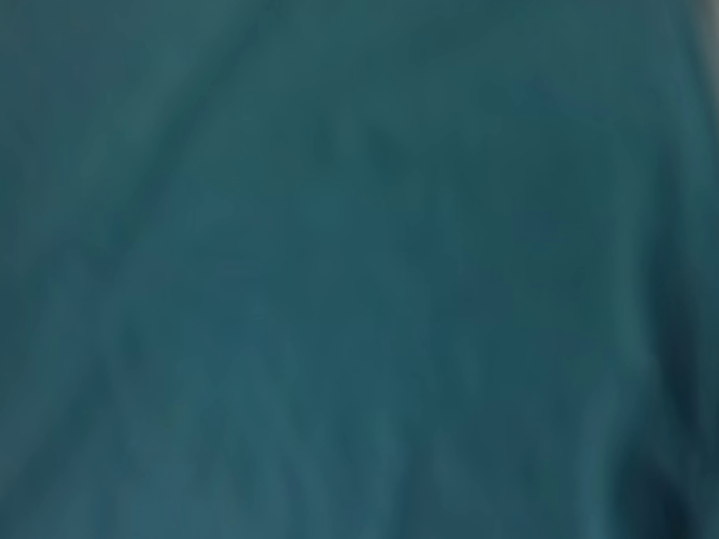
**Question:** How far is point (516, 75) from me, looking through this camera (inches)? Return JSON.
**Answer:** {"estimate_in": 17.0}

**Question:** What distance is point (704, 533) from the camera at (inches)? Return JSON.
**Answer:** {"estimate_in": 13.4}

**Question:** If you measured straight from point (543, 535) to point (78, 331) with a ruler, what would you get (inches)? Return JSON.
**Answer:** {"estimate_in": 9.4}

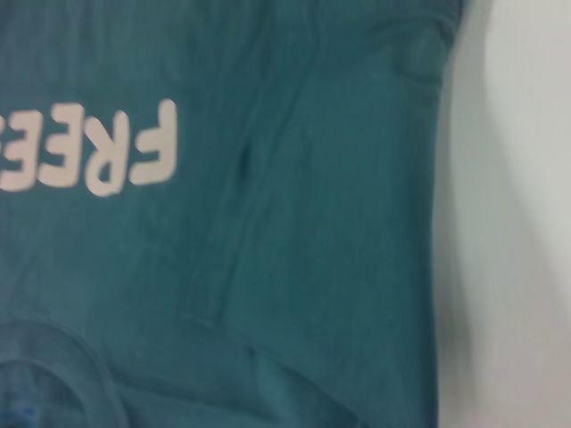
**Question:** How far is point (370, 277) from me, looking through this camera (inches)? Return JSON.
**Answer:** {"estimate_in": 9.5}

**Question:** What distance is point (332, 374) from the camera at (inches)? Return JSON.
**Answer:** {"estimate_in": 9.5}

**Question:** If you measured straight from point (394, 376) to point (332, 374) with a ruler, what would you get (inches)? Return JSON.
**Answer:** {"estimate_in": 1.1}

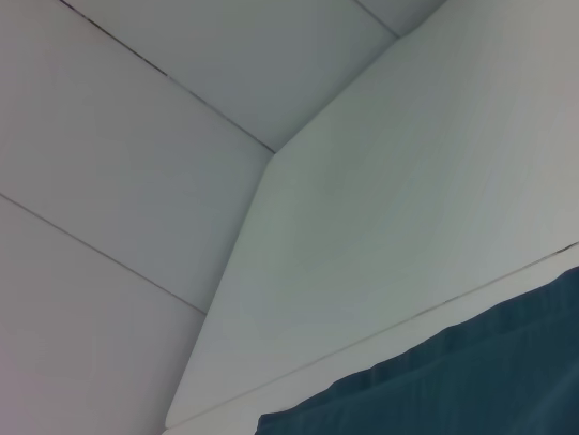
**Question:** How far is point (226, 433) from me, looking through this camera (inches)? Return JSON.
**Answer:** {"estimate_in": 29.9}

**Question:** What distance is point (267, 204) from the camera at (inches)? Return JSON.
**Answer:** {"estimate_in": 46.2}

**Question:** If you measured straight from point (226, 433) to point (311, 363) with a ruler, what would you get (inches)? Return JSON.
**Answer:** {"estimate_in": 6.4}

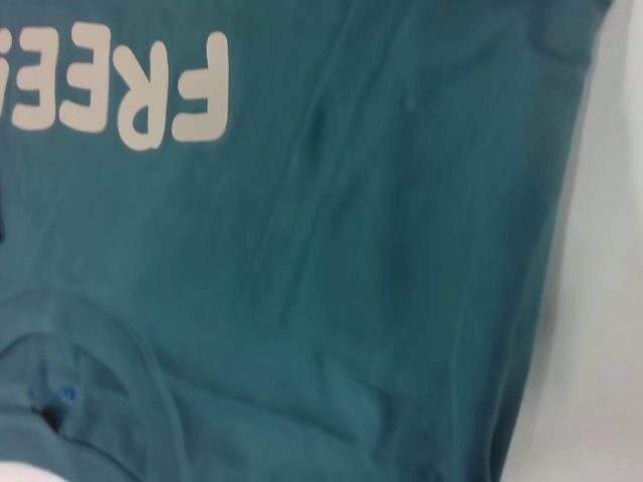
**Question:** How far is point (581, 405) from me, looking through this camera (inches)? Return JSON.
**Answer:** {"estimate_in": 8.4}

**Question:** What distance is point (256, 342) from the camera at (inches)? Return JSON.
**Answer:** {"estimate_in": 9.9}

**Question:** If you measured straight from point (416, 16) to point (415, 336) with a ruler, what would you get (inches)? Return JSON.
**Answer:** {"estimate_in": 4.8}

